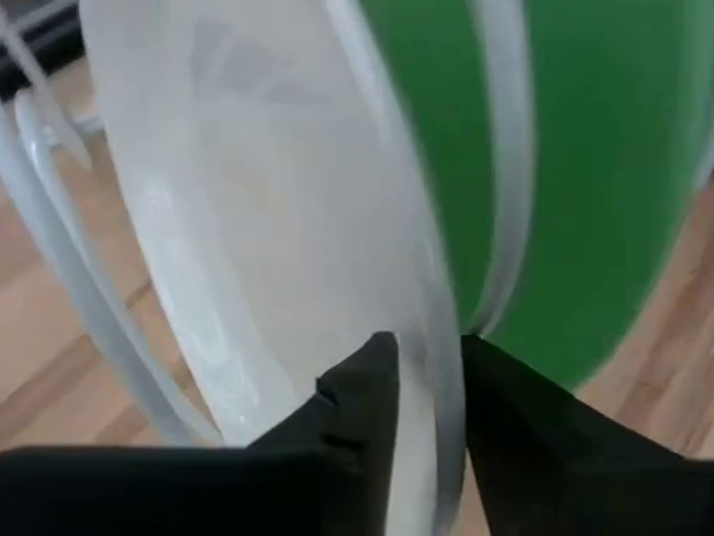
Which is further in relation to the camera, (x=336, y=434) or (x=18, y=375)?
(x=18, y=375)

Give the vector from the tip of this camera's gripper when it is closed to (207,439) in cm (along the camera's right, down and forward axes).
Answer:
(-8.7, 6.5, 13.1)

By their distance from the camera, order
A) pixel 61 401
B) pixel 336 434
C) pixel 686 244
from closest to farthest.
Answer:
pixel 336 434 < pixel 61 401 < pixel 686 244

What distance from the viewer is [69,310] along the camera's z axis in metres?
0.253

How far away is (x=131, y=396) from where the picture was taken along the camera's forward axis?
0.236 m

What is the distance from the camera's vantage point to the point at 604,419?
6.5 centimetres

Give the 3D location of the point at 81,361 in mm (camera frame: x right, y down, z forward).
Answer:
(-140, 47, 245)

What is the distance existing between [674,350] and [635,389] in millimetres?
41

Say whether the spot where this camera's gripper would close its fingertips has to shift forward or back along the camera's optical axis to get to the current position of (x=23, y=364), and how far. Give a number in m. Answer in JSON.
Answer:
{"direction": "forward", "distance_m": 0.132}

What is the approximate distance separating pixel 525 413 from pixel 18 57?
0.342m

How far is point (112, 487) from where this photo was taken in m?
0.035

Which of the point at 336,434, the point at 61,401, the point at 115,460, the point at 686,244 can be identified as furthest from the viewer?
the point at 686,244

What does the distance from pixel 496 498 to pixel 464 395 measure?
0.71 inches

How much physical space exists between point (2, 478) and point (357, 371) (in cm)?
5.4

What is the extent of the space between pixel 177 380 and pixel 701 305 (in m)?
0.331

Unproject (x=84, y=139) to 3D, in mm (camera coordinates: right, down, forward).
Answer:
(-160, -76, 286)

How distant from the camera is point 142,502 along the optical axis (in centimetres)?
3.5

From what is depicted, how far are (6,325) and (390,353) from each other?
0.241 metres

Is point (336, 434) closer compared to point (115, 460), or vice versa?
point (115, 460)

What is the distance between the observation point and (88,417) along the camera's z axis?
0.777ft

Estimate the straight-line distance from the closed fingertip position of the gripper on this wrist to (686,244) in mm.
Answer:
312

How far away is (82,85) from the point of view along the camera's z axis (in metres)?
0.297

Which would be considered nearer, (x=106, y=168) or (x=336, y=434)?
(x=336, y=434)

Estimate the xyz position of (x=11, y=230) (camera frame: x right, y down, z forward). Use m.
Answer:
(-0.187, -0.021, 0.263)

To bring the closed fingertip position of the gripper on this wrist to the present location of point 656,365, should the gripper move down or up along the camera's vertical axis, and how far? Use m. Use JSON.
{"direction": "down", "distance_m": 0.041}

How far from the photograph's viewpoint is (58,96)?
29.3cm

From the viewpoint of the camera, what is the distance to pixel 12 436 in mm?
229
